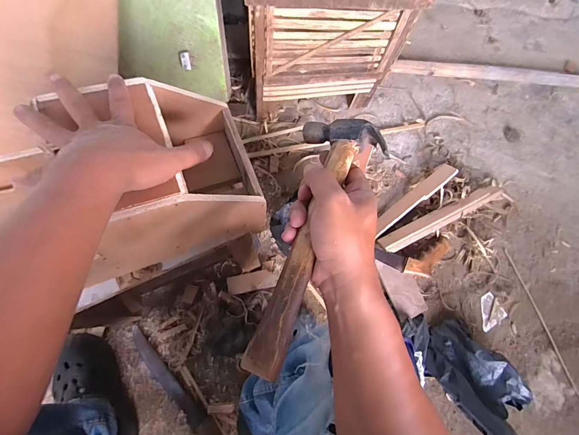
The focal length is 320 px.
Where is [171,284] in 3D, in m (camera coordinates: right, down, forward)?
(-0.270, 0.155, 0.781)

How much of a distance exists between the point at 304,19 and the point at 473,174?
602mm

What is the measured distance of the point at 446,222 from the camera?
0.800 meters

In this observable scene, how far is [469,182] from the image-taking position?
2.759ft

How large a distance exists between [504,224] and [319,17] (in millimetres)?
685

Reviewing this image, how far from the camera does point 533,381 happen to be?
0.750m

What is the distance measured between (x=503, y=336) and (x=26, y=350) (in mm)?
914

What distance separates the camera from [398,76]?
0.970 m

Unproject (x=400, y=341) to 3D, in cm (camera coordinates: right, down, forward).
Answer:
(9.1, 10.1, 25.7)

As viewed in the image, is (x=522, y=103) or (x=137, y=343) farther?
(x=522, y=103)

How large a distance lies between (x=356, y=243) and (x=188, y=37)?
2.365ft

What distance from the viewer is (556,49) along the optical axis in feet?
3.269

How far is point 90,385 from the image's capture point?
26.81 inches

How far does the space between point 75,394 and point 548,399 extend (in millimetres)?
1039

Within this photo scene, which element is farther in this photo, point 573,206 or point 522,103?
point 522,103

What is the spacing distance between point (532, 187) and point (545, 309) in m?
0.333

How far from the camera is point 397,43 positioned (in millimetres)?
694

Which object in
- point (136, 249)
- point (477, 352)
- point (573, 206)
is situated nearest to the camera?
point (136, 249)

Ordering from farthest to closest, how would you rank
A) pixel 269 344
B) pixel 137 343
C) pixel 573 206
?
1. pixel 573 206
2. pixel 137 343
3. pixel 269 344

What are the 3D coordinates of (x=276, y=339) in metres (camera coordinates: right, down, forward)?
(-0.009, 0.095, 0.256)

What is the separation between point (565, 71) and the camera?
951 millimetres

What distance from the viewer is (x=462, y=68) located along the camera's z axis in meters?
0.968

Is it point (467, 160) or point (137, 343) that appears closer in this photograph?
point (137, 343)
